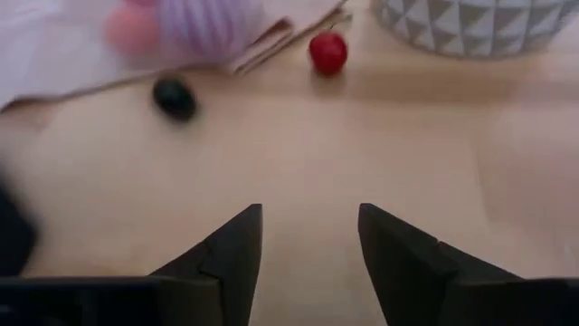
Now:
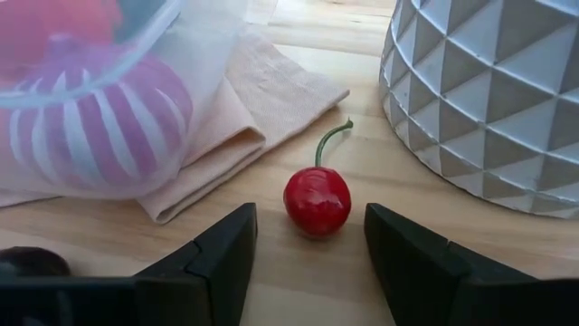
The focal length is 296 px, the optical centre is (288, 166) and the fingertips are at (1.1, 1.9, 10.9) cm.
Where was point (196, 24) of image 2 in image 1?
out of view
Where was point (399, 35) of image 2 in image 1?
out of view
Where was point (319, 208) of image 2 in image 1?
[328, 54]
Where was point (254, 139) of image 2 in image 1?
[287, 28]
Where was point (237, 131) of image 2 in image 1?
[277, 23]
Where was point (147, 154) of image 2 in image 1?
[229, 30]
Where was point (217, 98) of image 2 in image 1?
[263, 3]
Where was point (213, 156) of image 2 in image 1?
[262, 40]
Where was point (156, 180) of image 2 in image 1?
[232, 51]
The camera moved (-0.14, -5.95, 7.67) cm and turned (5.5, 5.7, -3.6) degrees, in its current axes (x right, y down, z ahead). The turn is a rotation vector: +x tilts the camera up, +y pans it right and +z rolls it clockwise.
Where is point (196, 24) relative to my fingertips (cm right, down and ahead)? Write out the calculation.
In image 1: out of view, so can't triangulate
Depth ≈ 17.4 cm
Right of the camera = (x − centre x) × depth ÷ focal length = (196 − 288) × 17.4 ÷ 296 = -5.4 cm
Down from the camera = (y − centre y) × depth ÷ focal length = (24 − 166) × 17.4 ÷ 296 = -8.3 cm
From the fingertips = (right, down, depth) − fingertips = (-5.4, -8.3, 17.4) − (1.1, 1.9, 10.9) = (-6.5, -10.2, 6.5) cm
Between the fingers? no
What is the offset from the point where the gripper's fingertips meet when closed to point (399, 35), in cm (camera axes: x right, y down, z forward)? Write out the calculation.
In image 1: out of view, so can't triangulate
Depth ≈ 12.3 cm
Right of the camera = (x − centre x) × depth ÷ focal length = (399 − 288) × 12.3 ÷ 296 = 4.6 cm
Down from the camera = (y − centre y) × depth ÷ focal length = (35 − 166) × 12.3 ÷ 296 = -5.4 cm
From the fingertips = (right, down, depth) − fingertips = (4.6, -5.4, 12.3) − (1.1, 1.9, 10.9) = (3.5, -7.3, 1.4) cm
Between the fingers? no
